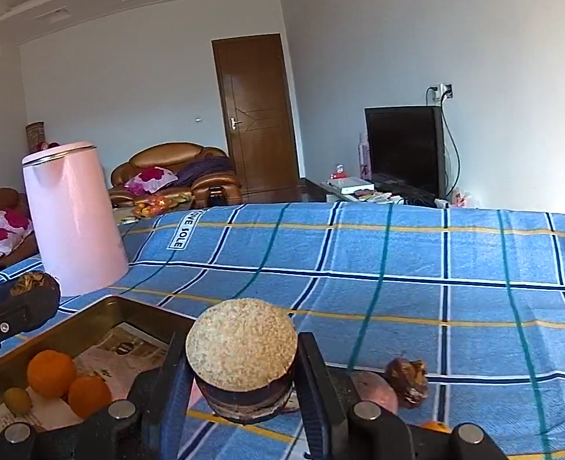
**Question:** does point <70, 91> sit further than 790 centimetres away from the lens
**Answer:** No.

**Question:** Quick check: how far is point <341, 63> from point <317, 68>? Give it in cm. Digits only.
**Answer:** 69

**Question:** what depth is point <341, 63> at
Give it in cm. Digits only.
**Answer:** 273

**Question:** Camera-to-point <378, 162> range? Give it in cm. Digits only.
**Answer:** 211

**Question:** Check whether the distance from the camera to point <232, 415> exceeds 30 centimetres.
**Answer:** No.

